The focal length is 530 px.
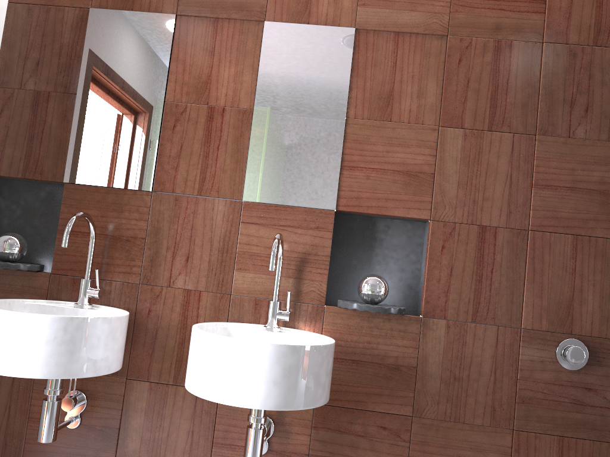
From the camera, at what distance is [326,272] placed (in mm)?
1751

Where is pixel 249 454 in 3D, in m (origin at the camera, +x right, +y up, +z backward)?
(-0.16, -0.66, -1.53)

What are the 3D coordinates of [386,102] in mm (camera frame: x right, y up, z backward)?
(278, 427, -1791)

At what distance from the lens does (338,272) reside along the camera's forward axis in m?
1.86

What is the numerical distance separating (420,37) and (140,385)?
4.94ft

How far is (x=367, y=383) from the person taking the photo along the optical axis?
1708 millimetres

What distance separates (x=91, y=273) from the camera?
5.92 feet

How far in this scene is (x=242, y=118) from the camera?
182cm

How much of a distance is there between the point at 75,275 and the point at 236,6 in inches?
42.7

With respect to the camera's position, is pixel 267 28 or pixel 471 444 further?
pixel 267 28

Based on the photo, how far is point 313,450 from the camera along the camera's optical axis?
170 cm

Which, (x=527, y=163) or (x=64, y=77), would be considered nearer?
(x=527, y=163)

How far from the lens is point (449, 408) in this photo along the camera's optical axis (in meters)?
1.69

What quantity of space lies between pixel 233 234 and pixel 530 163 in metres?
1.01

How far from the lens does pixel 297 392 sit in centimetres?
136

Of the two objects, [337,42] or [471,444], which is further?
[337,42]

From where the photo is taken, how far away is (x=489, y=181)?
1.74 metres

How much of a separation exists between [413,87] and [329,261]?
0.66m

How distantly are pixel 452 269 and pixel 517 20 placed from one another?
34.4 inches

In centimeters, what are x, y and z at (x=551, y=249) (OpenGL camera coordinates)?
(80, -7, -170)

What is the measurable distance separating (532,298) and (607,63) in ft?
2.68
